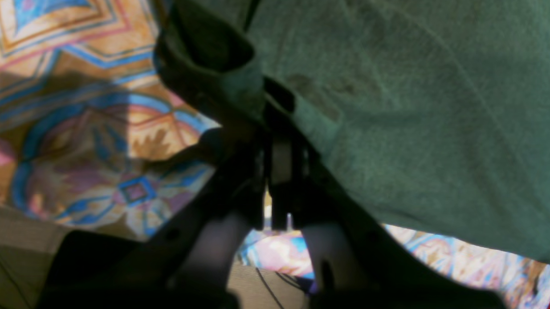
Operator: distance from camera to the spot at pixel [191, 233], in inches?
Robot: That's 2.5 in.
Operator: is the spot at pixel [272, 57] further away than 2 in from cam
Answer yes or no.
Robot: yes
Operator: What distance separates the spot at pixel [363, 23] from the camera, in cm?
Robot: Somewhere near 12.9 cm.
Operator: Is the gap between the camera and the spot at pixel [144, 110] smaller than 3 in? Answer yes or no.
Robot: no
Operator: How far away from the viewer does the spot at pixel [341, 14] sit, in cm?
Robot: Estimated at 12.3 cm.
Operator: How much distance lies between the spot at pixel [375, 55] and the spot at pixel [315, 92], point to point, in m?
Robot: They're about 0.047 m apart.
